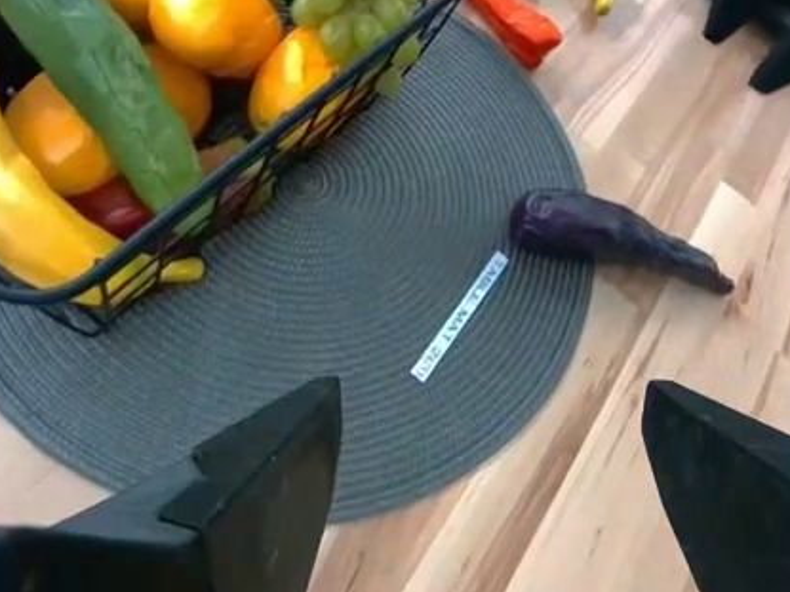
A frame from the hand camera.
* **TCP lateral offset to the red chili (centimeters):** right 2.9
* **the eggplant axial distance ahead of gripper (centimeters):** 26.4
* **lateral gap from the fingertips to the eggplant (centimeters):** right 8.5
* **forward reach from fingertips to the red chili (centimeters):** 37.7
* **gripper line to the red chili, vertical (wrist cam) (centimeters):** up 9.7
